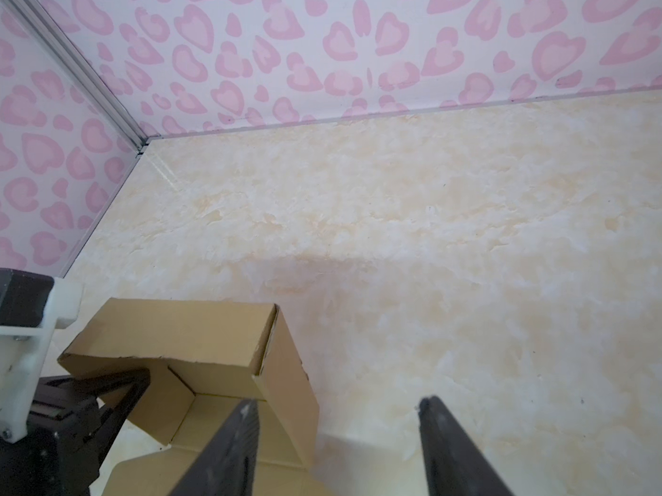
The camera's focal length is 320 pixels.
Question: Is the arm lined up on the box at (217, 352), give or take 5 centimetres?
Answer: no

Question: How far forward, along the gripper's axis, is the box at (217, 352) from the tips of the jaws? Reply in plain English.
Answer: To be level with the box at (217, 352), the gripper must still advance 9.6 centimetres.

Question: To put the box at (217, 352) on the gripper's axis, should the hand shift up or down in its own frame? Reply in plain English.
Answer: To aim directly at the box at (217, 352), the end effector must shift, in its own frame, down.

